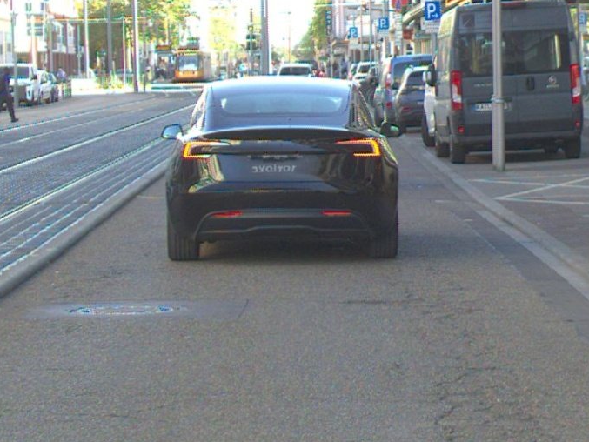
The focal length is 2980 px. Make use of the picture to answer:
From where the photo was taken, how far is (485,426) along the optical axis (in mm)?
13049

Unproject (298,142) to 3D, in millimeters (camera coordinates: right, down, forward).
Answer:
(32, -588, 22386)

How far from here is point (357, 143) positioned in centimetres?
2249

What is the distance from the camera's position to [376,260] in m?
22.7

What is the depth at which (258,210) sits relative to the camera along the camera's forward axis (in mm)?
22531

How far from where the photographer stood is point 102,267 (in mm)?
23329

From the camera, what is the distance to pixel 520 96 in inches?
1695

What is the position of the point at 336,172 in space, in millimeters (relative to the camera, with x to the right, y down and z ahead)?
(320, -367, 22622)

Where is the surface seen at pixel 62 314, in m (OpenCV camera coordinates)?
(-1.45, 0.58, 18.72)

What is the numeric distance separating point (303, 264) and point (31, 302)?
4.08 metres

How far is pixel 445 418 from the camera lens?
43.4ft

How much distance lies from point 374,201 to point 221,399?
338 inches

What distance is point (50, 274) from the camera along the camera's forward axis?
21.5 meters

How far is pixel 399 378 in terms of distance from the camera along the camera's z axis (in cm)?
1481
